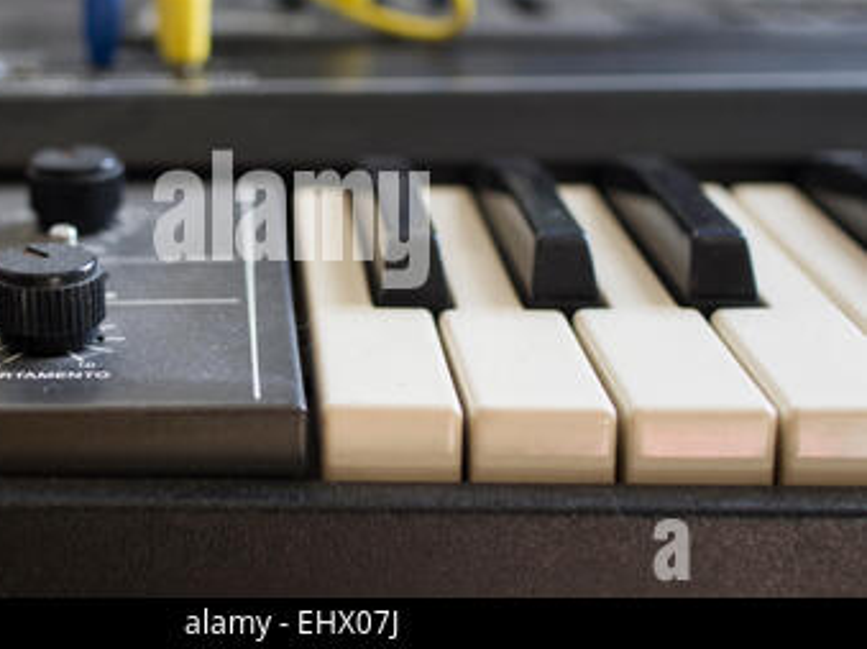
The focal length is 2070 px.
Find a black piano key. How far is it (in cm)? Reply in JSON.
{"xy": [681, 233], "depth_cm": 38.0}
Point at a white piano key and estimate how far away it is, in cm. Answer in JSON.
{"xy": [372, 364], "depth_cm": 34.2}
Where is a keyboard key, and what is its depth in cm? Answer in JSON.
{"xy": [517, 369], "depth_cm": 34.0}
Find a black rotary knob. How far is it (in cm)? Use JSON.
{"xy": [47, 297], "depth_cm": 33.1}
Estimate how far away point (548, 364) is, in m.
0.342
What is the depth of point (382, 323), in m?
0.358
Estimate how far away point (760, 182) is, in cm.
44.0
